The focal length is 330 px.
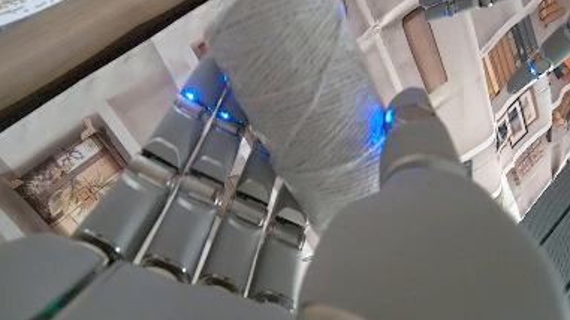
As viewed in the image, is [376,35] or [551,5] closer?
[376,35]

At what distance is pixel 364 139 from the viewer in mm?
118

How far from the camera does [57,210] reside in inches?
17.67

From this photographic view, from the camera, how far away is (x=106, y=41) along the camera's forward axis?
458 millimetres

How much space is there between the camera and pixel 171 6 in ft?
1.673

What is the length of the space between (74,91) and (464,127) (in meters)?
0.788

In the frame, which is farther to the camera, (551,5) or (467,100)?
(551,5)

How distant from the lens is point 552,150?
3.226 ft

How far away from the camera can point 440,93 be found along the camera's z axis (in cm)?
76.3

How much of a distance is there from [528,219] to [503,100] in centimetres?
131.2

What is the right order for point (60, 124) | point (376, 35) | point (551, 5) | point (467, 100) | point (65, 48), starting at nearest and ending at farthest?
point (65, 48)
point (60, 124)
point (376, 35)
point (467, 100)
point (551, 5)

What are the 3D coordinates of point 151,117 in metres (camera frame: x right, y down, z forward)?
(-0.202, -0.057, 0.509)

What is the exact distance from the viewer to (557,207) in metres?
1.802

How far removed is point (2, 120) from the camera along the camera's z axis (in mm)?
429

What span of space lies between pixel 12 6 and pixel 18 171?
29.4cm

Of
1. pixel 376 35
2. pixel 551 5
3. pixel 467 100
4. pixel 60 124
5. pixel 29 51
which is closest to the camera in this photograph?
pixel 29 51

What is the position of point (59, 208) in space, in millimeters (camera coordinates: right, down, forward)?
(-315, 64, 450)

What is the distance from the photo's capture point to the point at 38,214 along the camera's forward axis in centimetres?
43.9

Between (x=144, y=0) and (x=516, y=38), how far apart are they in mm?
871

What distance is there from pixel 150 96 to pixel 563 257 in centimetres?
189.0

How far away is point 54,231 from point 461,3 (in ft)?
1.842

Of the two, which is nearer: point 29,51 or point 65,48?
point 29,51

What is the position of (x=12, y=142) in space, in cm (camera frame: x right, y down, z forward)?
(-35.1, -1.9, 42.5)
